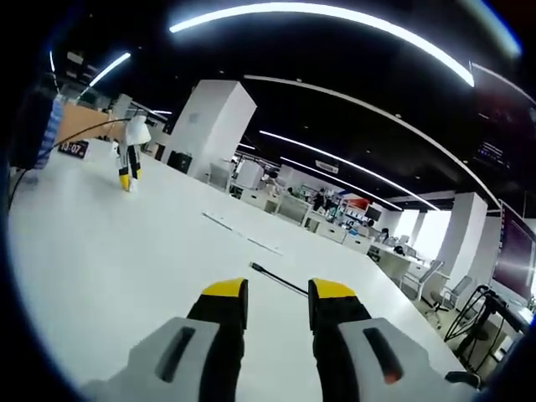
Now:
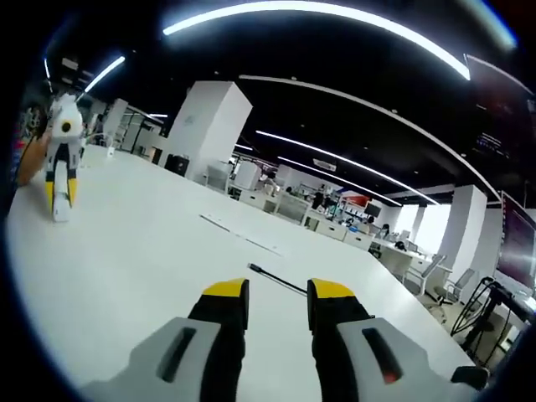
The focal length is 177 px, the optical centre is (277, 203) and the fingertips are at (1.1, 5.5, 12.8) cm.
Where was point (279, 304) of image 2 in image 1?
[280, 303]
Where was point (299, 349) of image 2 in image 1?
[299, 349]
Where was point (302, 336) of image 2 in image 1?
[302, 336]
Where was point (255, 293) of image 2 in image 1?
[255, 293]
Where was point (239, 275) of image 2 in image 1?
[238, 275]
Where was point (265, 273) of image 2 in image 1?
[266, 272]
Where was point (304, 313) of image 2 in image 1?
[305, 313]
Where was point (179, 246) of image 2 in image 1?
[183, 244]
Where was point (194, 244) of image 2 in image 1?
[197, 243]
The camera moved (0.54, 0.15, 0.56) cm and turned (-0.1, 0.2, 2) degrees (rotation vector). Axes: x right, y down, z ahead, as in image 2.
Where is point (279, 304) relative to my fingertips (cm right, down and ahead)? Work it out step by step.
Match in image 1: (280, 303)
Lens distortion: too large to triangulate
Depth ≈ 24.0 cm
Right of the camera ≈ 0.3 cm
Down from the camera ≈ 15.4 cm
Offset = (right, down, depth) - fingertips = (0.3, 15.4, 24.0) - (1.1, 5.5, 12.8) = (-0.8, 9.9, 11.2) cm
Between the fingers? no
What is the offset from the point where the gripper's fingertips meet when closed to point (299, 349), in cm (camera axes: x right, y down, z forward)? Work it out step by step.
Match in image 1: (299, 349)
Lens distortion: too large to triangulate
Depth ≈ 15.1 cm
Right of the camera ≈ 2.5 cm
Down from the camera ≈ 16.8 cm
Offset = (right, down, depth) - fingertips = (2.5, 16.8, 15.1) - (1.1, 5.5, 12.8) = (1.4, 11.3, 2.3) cm
Between the fingers? no
